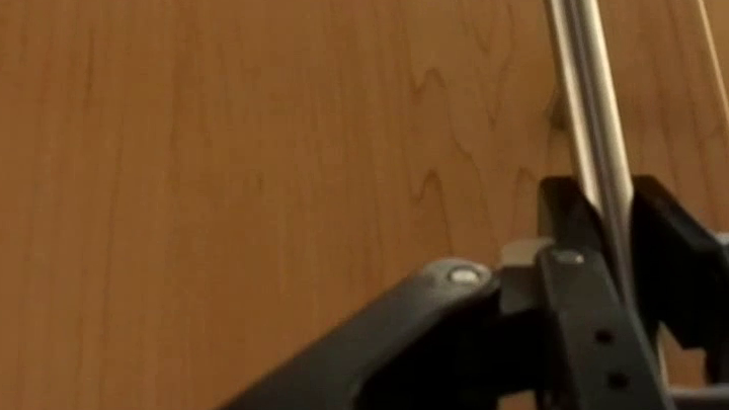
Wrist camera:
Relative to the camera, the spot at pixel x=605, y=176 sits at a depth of 15.3 centimeters.
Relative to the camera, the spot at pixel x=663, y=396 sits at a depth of 8.4 centimeters.
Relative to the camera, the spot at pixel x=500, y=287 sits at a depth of 12.2 centimeters.
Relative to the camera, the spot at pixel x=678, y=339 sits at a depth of 12.9 centimeters.
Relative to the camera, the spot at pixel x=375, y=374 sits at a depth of 9.9 centimeters.
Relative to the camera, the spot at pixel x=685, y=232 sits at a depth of 13.0 centimeters.
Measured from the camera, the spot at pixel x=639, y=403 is 8.2 centimeters away.
